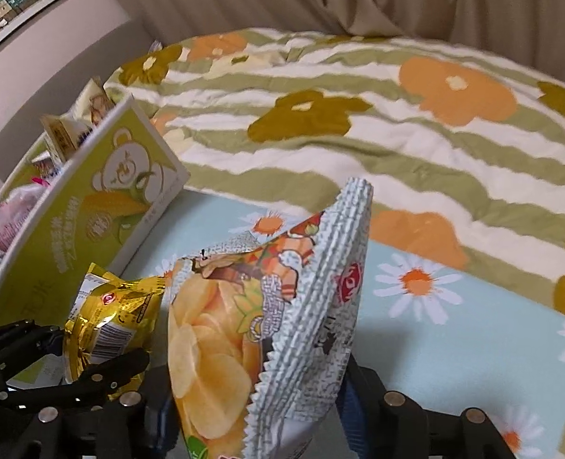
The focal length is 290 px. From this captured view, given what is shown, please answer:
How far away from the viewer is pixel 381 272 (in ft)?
0.656

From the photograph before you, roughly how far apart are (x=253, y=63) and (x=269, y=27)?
0.482 metres

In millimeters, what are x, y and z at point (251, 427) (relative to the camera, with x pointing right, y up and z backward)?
(-8, -55, -67)

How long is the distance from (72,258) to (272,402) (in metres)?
0.230

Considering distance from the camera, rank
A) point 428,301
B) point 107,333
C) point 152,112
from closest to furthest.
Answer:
1. point 107,333
2. point 428,301
3. point 152,112

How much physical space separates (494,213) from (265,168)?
1.392 ft

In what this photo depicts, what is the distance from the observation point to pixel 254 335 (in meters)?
0.079

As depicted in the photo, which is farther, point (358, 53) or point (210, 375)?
point (358, 53)

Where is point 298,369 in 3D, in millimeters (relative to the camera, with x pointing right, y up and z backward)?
(5, -40, -76)

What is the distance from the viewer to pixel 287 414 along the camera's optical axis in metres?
0.073

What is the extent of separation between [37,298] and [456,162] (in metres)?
0.615

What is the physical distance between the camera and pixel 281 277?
0.085 metres

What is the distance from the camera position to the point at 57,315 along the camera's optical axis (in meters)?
0.201

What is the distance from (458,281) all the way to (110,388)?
0.241m

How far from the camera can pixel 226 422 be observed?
0.069 meters

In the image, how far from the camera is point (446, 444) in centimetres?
5.8

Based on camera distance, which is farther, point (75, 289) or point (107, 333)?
point (75, 289)

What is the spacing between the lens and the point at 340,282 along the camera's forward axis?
85mm

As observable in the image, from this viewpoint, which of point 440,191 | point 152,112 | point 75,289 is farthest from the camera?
point 152,112

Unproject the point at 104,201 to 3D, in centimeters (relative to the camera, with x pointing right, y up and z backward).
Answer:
(-15.8, 3.0, -22.4)

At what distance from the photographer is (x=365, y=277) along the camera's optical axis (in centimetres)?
20.0

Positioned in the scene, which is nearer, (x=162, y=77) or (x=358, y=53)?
(x=358, y=53)

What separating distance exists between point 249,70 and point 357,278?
937 mm
